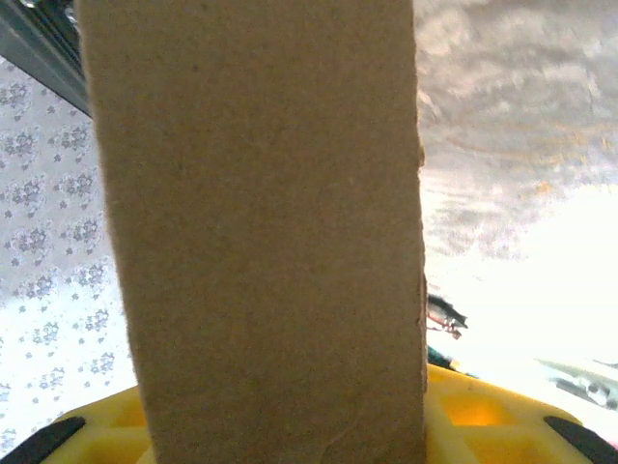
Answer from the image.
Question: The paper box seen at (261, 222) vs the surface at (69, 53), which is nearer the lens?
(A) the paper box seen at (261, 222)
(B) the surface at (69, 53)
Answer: A

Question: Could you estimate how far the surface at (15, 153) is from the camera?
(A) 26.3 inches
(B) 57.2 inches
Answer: A

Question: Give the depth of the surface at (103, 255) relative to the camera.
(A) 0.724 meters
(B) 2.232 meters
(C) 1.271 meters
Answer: A

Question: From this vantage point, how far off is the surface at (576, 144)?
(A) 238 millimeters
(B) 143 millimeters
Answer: B

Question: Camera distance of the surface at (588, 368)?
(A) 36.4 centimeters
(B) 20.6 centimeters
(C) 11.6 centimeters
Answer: A

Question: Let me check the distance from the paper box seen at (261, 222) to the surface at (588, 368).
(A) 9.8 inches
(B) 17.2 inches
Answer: B

